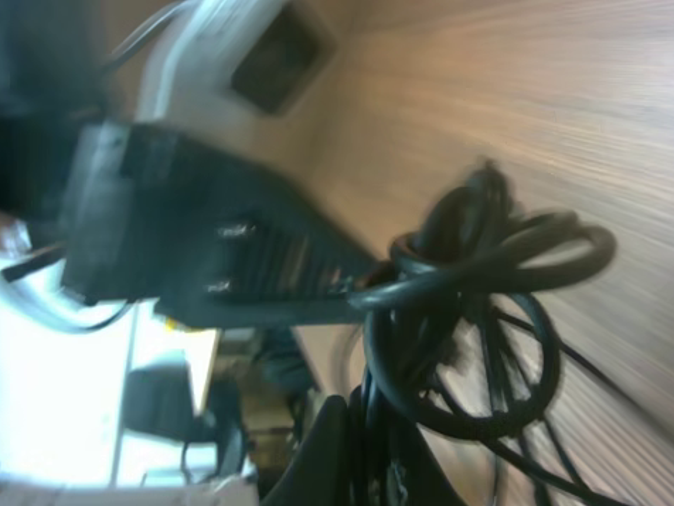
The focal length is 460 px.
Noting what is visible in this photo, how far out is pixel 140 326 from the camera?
249.0 centimetres

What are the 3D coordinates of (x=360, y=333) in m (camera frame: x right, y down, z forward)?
(0.032, 0.106, 0.607)

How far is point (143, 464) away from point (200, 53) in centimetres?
301.8

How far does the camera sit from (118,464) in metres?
2.665

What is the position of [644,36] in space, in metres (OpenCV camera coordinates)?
(0.205, -0.144, 0.288)

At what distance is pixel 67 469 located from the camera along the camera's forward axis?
8.586 feet

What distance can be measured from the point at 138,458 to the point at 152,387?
51.9 cm

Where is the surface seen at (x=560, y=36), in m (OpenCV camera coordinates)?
(0.179, -0.174, 0.353)

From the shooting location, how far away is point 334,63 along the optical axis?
0.810 metres

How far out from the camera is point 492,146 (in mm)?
414

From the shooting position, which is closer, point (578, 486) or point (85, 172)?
point (85, 172)

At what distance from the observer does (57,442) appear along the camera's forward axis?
8.384ft

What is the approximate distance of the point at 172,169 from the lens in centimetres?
15.8

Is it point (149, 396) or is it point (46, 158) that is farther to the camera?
point (149, 396)

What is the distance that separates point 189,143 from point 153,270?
0.046 metres

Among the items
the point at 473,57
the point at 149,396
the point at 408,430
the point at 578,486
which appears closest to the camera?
the point at 408,430

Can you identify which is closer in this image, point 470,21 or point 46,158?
point 46,158

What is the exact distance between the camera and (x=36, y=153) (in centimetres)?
19.5

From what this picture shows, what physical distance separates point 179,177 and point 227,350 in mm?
2506

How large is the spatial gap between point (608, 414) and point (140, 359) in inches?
102.44

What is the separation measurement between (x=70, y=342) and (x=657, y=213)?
2.672m

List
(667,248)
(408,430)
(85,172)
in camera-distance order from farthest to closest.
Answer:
(667,248)
(85,172)
(408,430)

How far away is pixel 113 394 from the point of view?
2565mm
